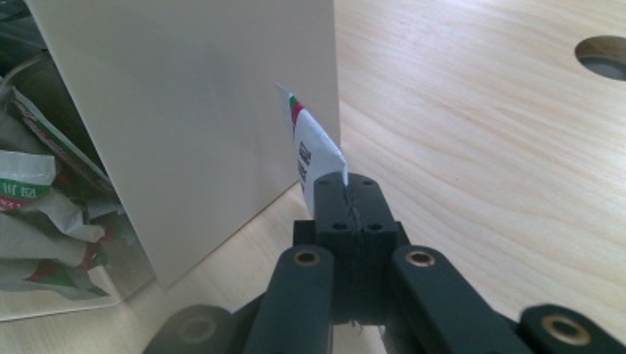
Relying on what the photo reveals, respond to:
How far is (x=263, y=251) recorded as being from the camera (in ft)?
0.588

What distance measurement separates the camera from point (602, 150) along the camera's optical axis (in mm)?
191

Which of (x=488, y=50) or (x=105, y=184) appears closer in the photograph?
(x=105, y=184)

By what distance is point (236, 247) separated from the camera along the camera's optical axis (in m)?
0.182

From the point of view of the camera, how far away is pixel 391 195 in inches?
7.49

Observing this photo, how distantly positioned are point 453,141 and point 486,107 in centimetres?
3.7

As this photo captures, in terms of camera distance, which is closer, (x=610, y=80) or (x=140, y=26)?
(x=140, y=26)

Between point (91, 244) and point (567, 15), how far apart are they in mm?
348

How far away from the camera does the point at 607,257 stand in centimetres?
15.8

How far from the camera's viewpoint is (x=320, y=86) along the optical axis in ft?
0.542

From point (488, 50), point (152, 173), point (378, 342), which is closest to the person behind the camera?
point (152, 173)

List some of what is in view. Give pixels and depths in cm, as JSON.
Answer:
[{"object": "sachet", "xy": [316, 145], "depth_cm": 11.8}]

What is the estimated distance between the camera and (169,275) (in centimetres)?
16.4

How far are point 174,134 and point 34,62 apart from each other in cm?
4.2

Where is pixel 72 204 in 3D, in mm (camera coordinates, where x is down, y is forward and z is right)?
(10, 124, -87)

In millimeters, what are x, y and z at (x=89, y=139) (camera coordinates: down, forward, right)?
(-12, 114, -74)

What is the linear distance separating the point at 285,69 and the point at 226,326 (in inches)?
4.33

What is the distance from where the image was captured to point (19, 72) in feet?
0.305
